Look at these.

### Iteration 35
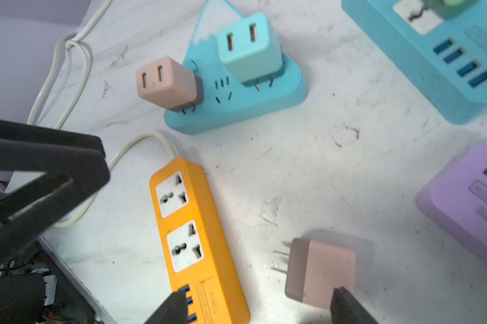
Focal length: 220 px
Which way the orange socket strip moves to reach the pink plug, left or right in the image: right.

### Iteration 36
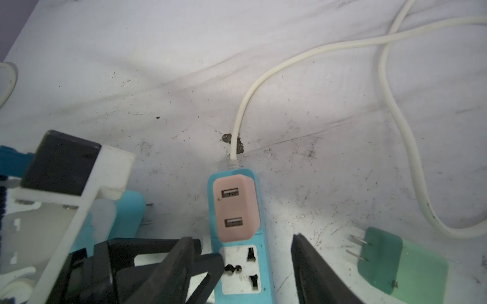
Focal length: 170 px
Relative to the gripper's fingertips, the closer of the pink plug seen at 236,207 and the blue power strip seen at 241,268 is the pink plug.
